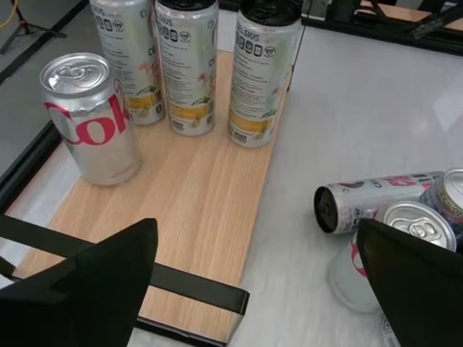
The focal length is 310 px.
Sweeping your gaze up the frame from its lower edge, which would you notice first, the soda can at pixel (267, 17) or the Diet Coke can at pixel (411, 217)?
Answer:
The Diet Coke can
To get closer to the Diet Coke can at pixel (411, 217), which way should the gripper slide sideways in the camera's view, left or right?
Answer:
Right
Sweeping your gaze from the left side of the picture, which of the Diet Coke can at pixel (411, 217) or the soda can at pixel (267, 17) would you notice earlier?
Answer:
The soda can
